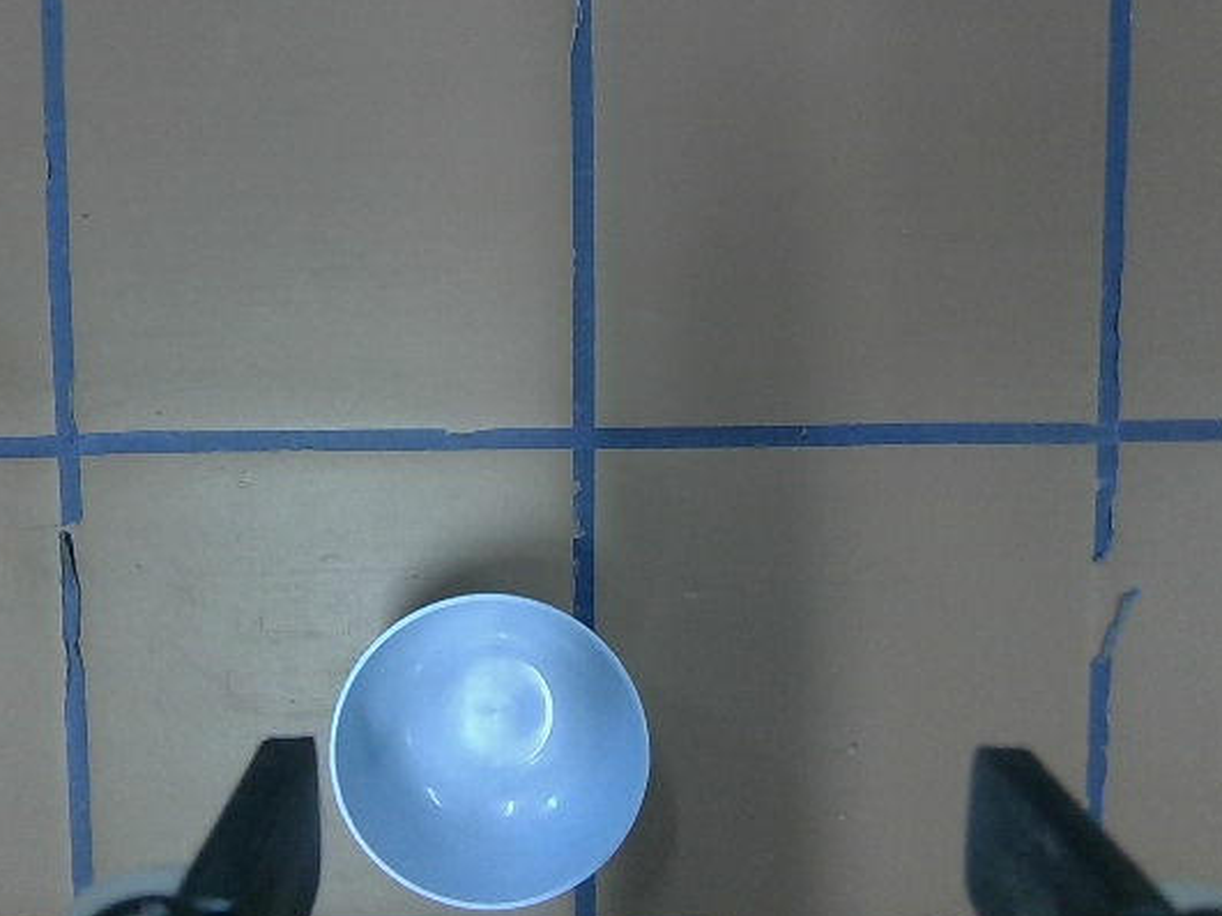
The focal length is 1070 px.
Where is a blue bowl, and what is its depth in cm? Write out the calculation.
Location: (486, 726)
Edges: (489, 594), (489, 907)
Apparent size = 907 − 594 = 313 px
Actual size ≈ 13.2 cm
Distance from the camera = focal length × actual size / apparent size = 1070 × 13.2 / 313 = 45.1 cm
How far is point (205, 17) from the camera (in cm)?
48.4
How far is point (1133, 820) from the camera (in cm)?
50.2
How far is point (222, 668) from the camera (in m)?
0.509
